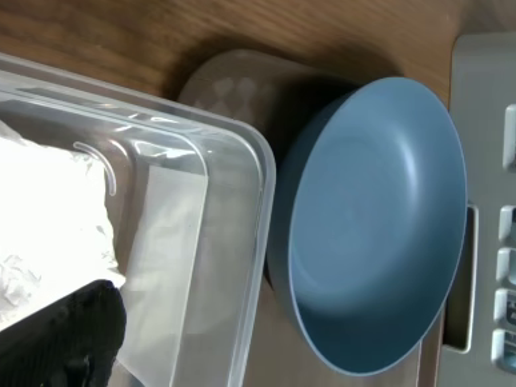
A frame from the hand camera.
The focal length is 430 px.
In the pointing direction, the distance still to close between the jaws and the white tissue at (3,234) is 57 millimeters.
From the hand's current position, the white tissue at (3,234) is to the left.
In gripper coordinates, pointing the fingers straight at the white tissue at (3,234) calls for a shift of 117 millimeters to the left and 26 millimeters down.
